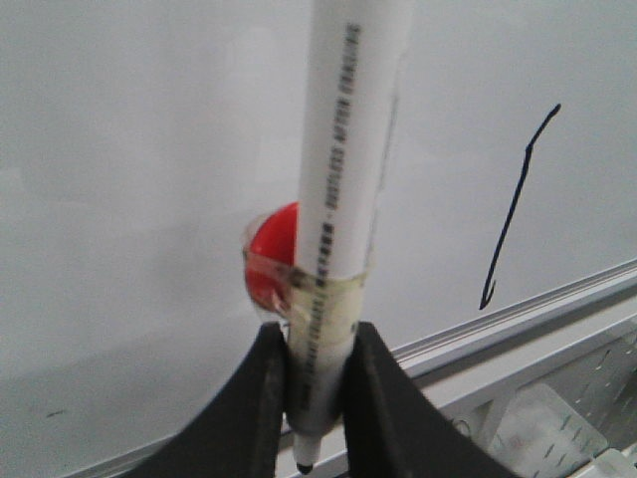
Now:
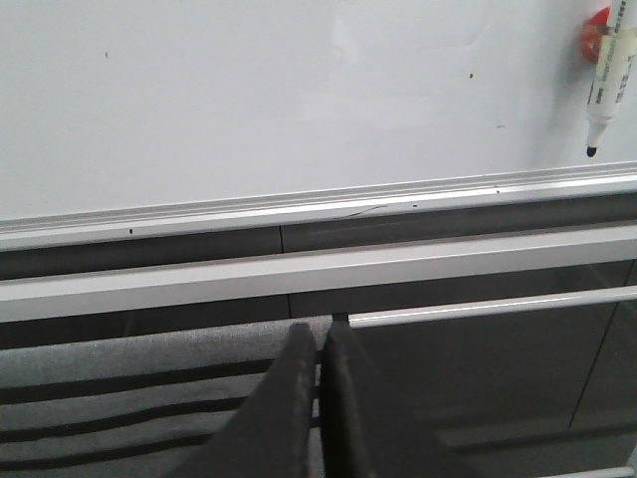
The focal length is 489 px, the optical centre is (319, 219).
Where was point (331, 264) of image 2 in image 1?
out of view
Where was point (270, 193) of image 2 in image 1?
out of view
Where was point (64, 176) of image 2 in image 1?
out of view
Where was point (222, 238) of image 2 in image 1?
out of view
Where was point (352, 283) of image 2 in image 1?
out of view
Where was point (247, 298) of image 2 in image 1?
out of view
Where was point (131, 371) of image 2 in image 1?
out of view
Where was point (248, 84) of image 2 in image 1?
out of view
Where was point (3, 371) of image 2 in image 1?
out of view
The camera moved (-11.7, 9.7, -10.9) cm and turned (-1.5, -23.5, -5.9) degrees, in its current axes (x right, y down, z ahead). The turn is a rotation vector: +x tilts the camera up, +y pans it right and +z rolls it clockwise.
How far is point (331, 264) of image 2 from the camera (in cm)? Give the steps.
In image 1: out of view, so can't triangulate
Depth ≈ 31.8 cm
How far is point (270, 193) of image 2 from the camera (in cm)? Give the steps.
In image 1: out of view, so can't triangulate
Depth ≈ 28.7 cm
